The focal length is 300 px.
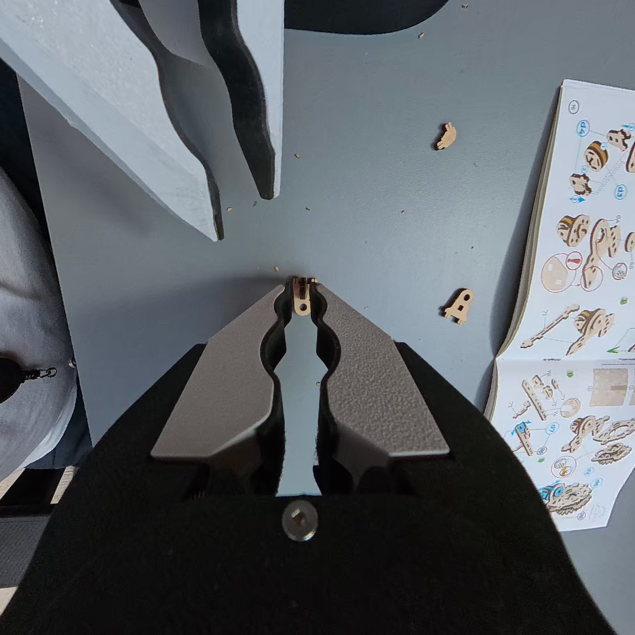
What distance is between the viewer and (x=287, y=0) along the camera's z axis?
11.6 centimetres

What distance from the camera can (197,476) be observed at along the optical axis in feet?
0.197

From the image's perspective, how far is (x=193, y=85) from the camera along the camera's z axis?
0.414 ft

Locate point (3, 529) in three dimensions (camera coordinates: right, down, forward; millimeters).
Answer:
(-316, 213, 290)

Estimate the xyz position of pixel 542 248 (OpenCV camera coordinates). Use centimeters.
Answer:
(12.4, -3.8, 17.0)

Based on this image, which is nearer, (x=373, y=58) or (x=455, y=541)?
(x=455, y=541)

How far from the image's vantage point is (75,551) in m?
0.049

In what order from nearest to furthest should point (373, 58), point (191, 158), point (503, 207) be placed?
1. point (191, 158)
2. point (373, 58)
3. point (503, 207)

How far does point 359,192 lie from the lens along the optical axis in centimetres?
15.2

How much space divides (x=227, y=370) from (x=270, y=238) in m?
0.086

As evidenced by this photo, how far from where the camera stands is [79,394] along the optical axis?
0.904 feet

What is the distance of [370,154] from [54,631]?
0.574 feet

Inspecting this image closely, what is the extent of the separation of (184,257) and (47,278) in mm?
143

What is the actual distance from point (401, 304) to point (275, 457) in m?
0.118

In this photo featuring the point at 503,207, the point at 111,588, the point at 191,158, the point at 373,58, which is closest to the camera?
the point at 111,588

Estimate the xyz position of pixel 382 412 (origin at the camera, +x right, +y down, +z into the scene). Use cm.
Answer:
(1.6, 2.3, 7.5)

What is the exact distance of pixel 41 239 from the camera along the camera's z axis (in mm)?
212

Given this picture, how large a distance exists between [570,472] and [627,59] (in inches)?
10.32

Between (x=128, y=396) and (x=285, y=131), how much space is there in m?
0.159

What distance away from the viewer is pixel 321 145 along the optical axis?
5.62 inches

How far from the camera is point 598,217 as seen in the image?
173 mm

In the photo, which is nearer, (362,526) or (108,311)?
(362,526)

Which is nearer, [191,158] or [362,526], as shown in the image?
[362,526]
